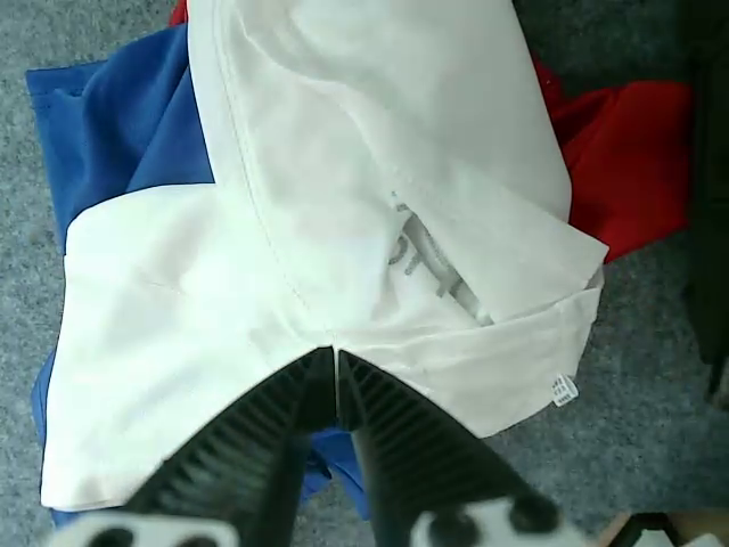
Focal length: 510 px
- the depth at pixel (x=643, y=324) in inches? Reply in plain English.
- Relative to the camera, pixel (x=643, y=324) sits at a depth of 8.9 inches.
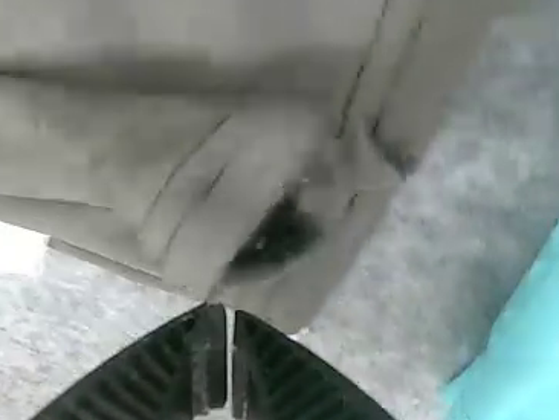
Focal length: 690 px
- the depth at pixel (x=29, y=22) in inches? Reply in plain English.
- Relative to the camera, pixel (x=29, y=22) sits at a depth of 5.9 inches.
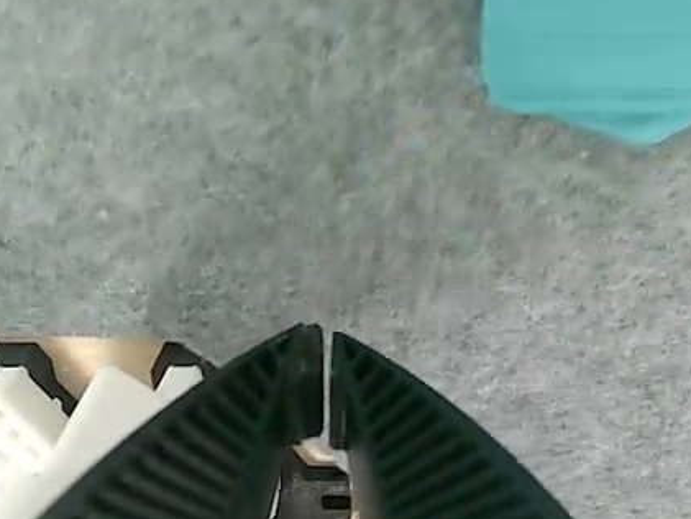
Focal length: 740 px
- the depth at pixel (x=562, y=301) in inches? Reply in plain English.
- Relative to the camera, pixel (x=562, y=301) sits at a depth of 8.7 inches.
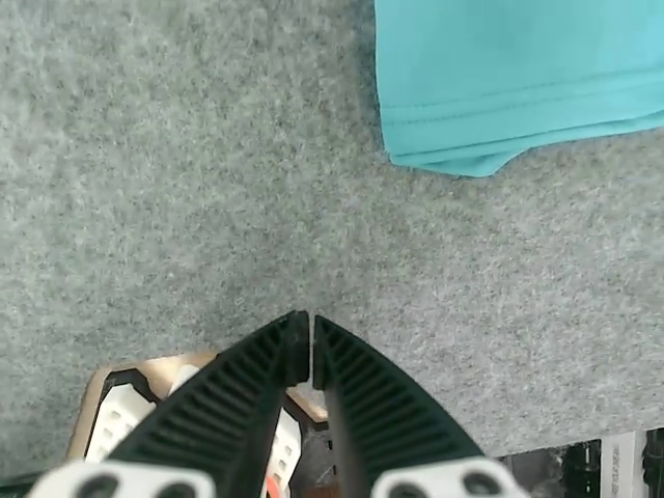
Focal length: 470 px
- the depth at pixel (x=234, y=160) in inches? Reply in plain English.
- Relative to the camera, pixel (x=234, y=160) sits at a depth of 8.2 inches.
